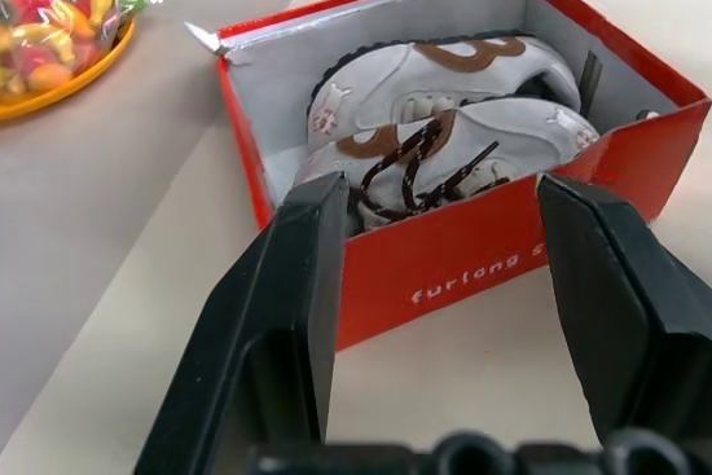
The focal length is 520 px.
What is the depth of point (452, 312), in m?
0.25
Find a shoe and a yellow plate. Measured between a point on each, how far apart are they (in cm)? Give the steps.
Shoe: pixel (385, 83), depth: about 28.2 cm
Yellow plate: pixel (106, 60), depth: about 39.6 cm
Difference in the image plane: about 22.4 cm
Depth difference = 39.6 - 28.2 = 11.4 cm
Total distance = sqrt(difference in the image plane^2 + depth difference^2) = sqrt(22.4^2 + 11.4^2) = 25.1 cm
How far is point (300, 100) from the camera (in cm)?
32.2
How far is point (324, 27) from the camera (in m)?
0.30
